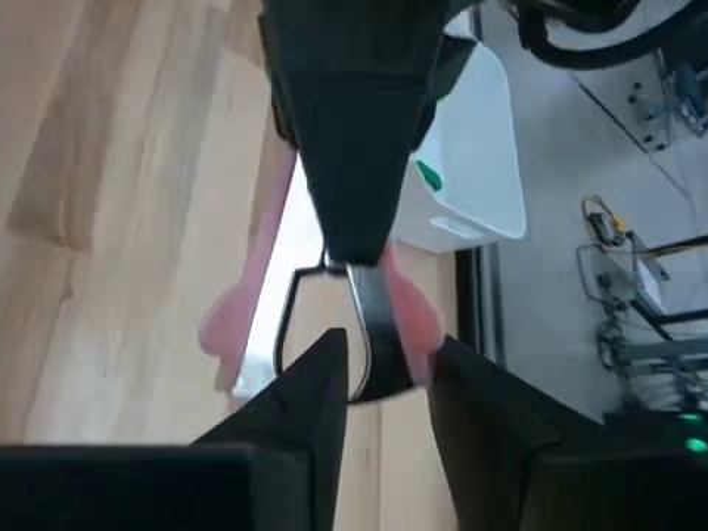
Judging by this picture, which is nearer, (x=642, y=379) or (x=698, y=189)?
(x=642, y=379)

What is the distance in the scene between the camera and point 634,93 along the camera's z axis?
4422 mm

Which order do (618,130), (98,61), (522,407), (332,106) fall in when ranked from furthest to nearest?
(618,130) → (98,61) → (332,106) → (522,407)

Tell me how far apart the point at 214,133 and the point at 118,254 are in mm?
111

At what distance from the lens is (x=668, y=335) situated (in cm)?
301.3

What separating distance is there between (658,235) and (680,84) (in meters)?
1.65

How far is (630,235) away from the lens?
3304 mm

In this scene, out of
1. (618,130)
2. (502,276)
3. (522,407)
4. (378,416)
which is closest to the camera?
(522,407)

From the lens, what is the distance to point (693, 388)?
264.7 centimetres

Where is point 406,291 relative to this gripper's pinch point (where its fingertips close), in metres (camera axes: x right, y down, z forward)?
(0.003, -0.013, -0.008)

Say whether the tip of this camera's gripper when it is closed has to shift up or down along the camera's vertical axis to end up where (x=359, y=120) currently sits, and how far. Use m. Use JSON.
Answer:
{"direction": "up", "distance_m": 0.047}

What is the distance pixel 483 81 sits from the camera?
475 millimetres

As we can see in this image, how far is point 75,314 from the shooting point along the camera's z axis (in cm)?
24.2

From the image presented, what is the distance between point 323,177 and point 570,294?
2.81 meters

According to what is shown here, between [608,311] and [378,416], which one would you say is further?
[608,311]

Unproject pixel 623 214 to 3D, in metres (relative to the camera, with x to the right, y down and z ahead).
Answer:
(1.930, -0.365, 3.472)

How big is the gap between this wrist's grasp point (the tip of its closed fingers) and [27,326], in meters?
0.20

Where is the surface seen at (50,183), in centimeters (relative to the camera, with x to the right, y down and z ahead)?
(-16.1, -4.4, 25.0)

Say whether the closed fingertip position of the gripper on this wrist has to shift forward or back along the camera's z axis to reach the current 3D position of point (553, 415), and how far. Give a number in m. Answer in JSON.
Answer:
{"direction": "back", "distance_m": 0.043}

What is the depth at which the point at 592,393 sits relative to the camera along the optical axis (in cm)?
250.5

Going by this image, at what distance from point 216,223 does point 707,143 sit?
6160 millimetres

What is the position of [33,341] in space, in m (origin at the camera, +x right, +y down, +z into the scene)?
(-0.156, 0.037, 0.227)

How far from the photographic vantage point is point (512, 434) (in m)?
0.06

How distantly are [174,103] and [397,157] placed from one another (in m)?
0.27

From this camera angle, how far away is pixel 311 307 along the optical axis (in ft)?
1.13

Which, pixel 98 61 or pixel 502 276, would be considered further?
pixel 502 276

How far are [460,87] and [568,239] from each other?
2562 mm
